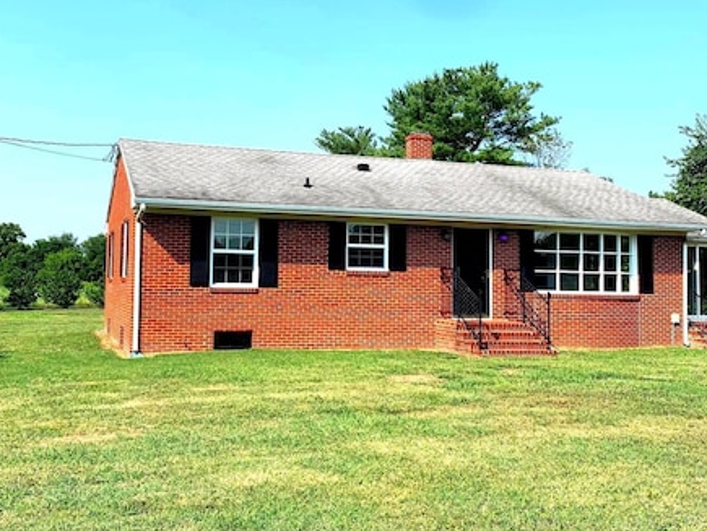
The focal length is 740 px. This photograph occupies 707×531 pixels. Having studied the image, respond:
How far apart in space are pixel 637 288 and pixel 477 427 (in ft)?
37.1

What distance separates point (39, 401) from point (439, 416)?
4371mm

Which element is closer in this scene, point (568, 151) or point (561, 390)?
point (561, 390)

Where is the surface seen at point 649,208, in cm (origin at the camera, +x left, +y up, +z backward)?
(-703, 137, -1785)

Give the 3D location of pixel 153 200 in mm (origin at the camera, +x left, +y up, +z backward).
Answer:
(3629, 1181, -13160)

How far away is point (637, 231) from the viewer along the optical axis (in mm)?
16790

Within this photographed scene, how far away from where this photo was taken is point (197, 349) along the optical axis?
1395cm

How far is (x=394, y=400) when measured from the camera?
849 centimetres

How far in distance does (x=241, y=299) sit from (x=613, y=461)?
374 inches

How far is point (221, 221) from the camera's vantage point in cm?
1414

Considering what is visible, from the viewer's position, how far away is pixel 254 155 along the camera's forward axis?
17736 millimetres

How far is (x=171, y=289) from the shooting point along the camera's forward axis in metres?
13.8

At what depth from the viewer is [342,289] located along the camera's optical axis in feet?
48.7

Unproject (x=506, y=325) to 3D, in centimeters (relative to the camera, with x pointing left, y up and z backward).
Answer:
(-309, -121, -1514)

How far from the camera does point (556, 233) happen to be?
1648 centimetres

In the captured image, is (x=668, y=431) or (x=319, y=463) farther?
(x=668, y=431)

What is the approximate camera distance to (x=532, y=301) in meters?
16.1

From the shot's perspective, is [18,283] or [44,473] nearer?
[44,473]

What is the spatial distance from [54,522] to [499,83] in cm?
4041

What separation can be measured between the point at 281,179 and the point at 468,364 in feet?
19.8

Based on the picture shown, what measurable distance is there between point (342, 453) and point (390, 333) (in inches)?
370

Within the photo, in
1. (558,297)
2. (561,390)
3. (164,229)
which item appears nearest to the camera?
(561,390)

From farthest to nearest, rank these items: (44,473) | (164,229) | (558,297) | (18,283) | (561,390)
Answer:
(18,283) > (558,297) > (164,229) > (561,390) > (44,473)
